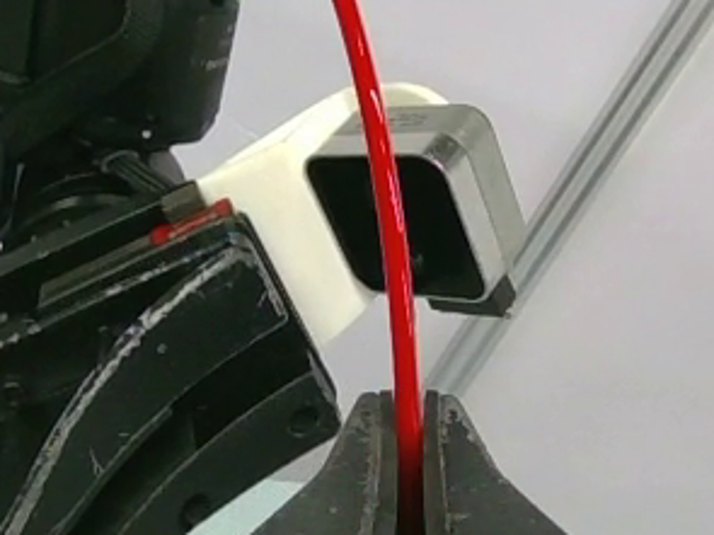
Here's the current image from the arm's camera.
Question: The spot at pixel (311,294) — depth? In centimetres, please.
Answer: I'd estimate 24.3 cm.

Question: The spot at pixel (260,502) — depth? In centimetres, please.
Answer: I'd estimate 93.3 cm.

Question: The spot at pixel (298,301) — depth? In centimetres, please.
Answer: I'd estimate 24.1 cm.

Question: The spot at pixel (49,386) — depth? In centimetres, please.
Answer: I'd estimate 20.9 cm.

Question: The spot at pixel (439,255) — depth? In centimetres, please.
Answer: I'd estimate 22.3 cm.

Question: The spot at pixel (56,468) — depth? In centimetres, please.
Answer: I'd estimate 19.7 cm.

